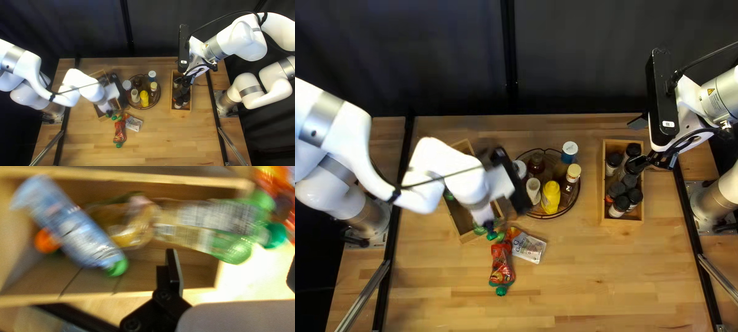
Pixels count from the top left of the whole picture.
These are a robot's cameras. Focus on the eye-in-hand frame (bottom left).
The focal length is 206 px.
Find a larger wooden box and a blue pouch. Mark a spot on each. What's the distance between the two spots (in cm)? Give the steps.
Larger wooden box: pixel (101, 174), depth ≈ 19.3 cm
Blue pouch: pixel (70, 226), depth ≈ 21.7 cm
Gap in the image plane ≈ 6.1 cm
Depth gap = 21.7 - 19.3 = 2.4 cm
Total distance = √(gap in the image plane² + depth gap²) = √(6.1² + 2.4²) = 6.6 cm
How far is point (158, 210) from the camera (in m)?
0.251
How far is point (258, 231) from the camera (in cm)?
21.8
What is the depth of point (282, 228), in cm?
21.3
